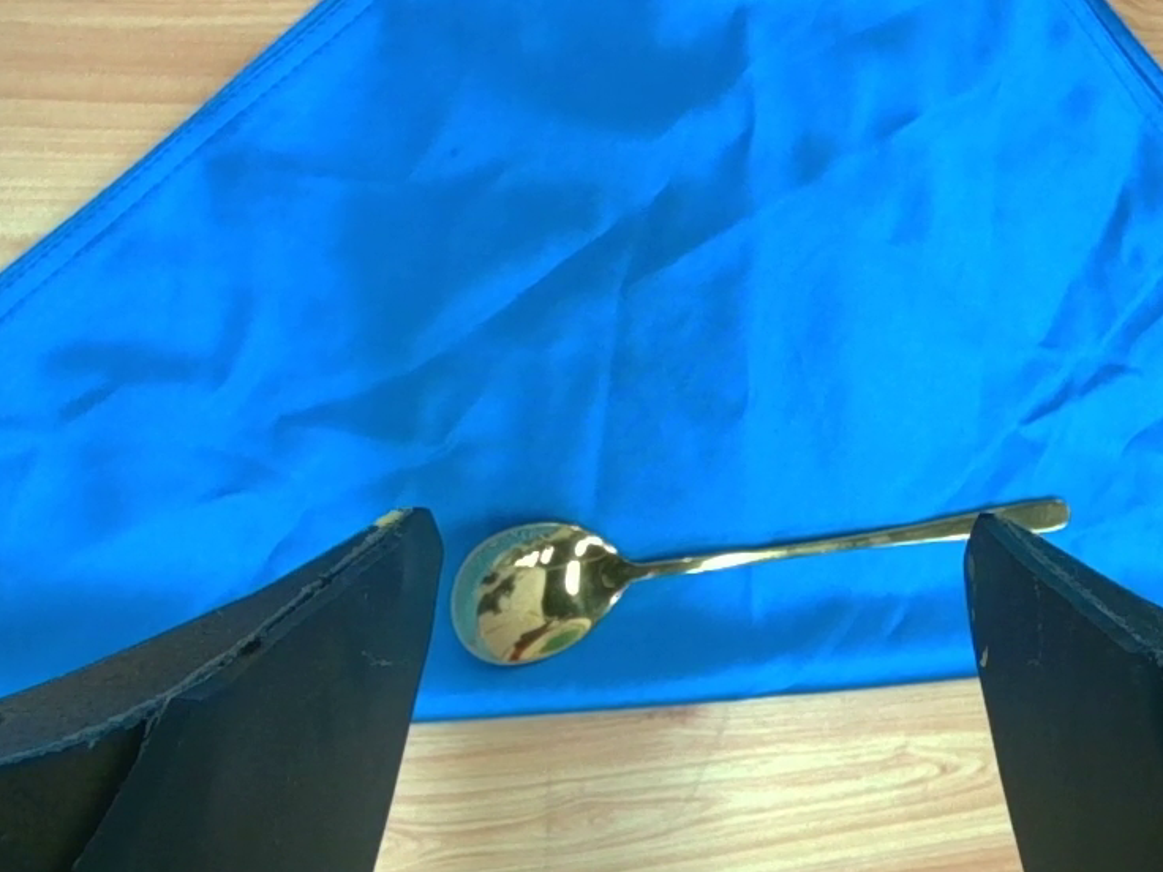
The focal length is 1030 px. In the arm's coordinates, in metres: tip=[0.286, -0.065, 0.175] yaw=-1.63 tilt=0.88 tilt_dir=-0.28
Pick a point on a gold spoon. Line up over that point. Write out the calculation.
Gold spoon: pixel (541, 582)
Spot straight below the gripper: (564, 458)
Gap right in the image ≈ -0.009 m
Gap up in the image ≈ -0.034 m
Image right, in the arm's axes = (cos(yaw), sin(yaw)) = (cos(-1.63), sin(-1.63)) = (-0.059, -0.998)
Image up, in the arm's axes = (-sin(yaw), cos(yaw)) = (0.998, -0.059)
Move = gap right · image right + gap up · image up = -0.009 · (-0.059, -0.998) + (-0.034) · (0.998, -0.059) = (-0.033, 0.011) m
Target = tip + move = (0.286, -0.065) + (-0.033, 0.011) = (0.253, -0.054) m
Length of the move = √((-0.033)² + 0.011²) = 0.035 m
Lined up before moving (within 0.02 m)? 0.035 ≥ 0.02, so no
